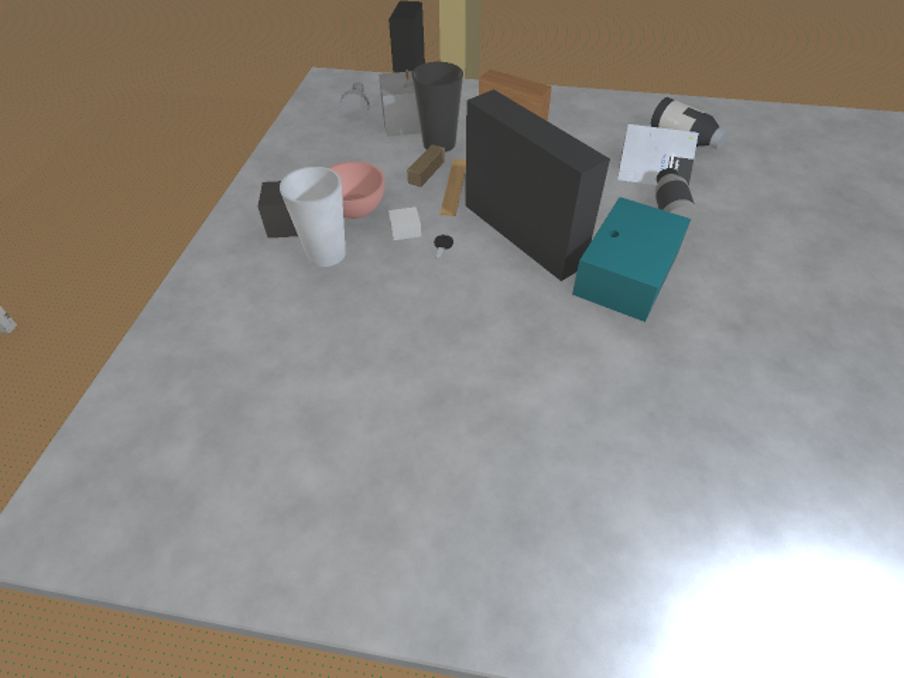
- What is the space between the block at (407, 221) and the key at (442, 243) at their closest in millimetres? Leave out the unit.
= 21
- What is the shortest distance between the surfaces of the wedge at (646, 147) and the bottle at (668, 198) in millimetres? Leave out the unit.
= 12
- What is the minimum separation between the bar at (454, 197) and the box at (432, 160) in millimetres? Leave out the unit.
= 12
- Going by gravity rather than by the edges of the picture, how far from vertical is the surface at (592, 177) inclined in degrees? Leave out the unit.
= 1
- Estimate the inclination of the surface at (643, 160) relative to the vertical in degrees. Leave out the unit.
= 56
